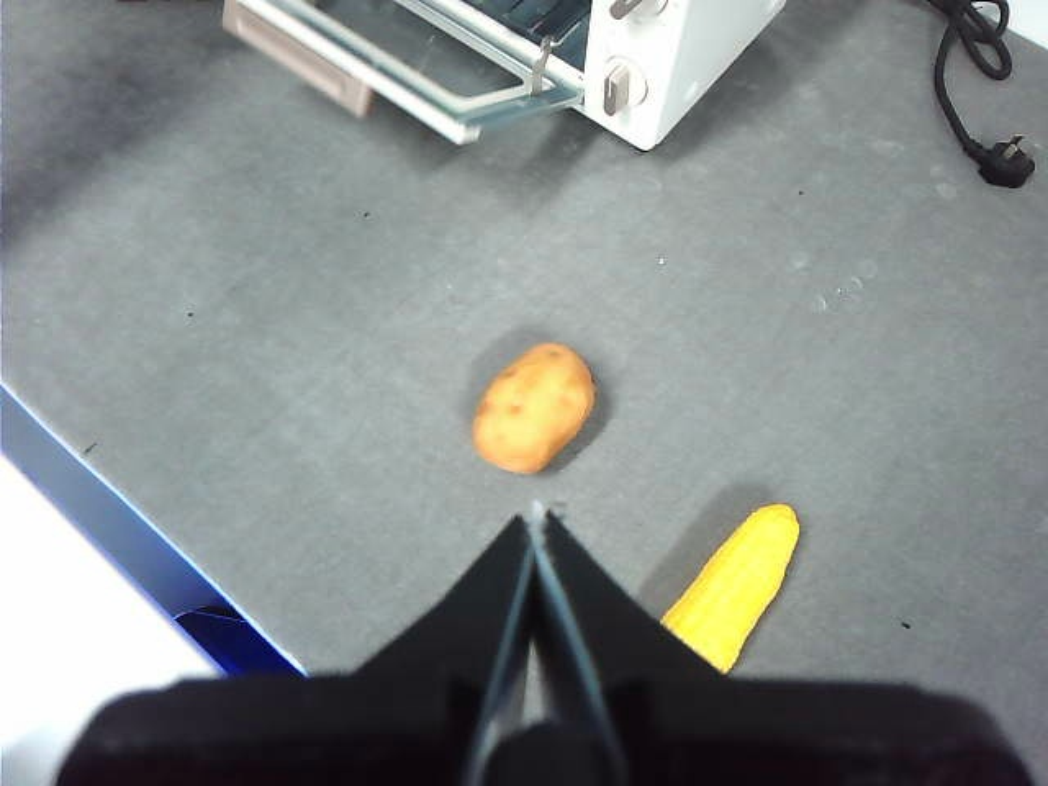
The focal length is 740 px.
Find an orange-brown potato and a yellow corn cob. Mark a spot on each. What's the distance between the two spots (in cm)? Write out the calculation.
Orange-brown potato: at (534, 406), depth ≈ 44.7 cm
Yellow corn cob: at (734, 587), depth ≈ 42.0 cm
Offset in the image plane ≈ 15.2 cm
Depth offset = 44.7 - 42.0 = 2.7 cm
Straight-line distance = sqrt(offset in the image plane^2 + depth offset^2) = sqrt(15.2^2 + 2.7^2) = 15.4 cm
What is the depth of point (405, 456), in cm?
48.5
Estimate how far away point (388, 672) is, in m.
0.078
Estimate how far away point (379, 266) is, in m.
0.542
